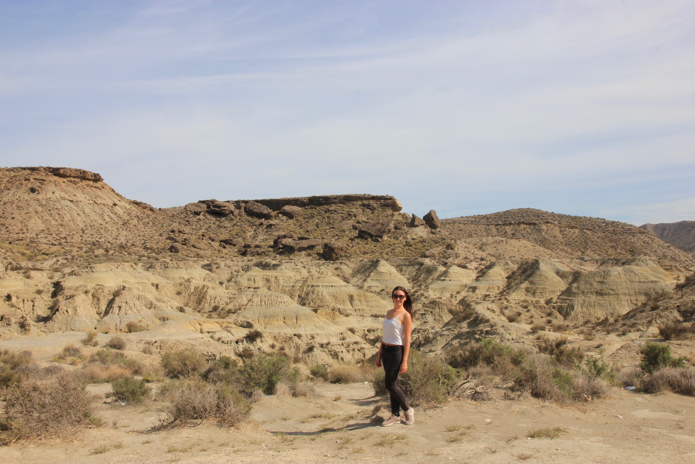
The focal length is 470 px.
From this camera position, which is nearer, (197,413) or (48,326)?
(197,413)

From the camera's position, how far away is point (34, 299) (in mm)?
30078

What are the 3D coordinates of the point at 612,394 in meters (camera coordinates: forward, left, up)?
(10.73, -6.03, -3.70)

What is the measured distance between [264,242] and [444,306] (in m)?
34.7

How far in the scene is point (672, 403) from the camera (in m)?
10.4

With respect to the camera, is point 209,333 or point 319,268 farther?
point 319,268

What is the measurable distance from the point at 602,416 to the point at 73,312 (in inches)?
1192

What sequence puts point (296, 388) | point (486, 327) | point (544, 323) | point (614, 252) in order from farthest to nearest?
point (614, 252) > point (544, 323) > point (486, 327) > point (296, 388)

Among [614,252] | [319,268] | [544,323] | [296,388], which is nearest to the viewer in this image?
[296,388]

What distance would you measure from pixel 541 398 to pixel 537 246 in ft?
221

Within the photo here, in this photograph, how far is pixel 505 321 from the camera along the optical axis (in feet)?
87.8

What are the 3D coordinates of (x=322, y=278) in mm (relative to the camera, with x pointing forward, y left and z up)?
(47250, 2466, -4697)

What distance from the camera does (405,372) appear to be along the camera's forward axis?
9094 millimetres

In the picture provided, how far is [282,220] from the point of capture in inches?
3063

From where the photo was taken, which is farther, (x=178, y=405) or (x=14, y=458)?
(x=178, y=405)

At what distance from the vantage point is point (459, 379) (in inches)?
425

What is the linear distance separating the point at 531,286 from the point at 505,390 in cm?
3263

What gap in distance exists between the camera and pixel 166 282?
1599 inches

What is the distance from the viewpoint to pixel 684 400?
1066 centimetres

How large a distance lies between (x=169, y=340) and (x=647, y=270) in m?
35.4

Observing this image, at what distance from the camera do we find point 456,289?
46438mm

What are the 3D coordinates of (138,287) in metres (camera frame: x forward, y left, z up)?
(35.75, 15.84, -4.20)

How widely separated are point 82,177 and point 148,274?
37.7 meters
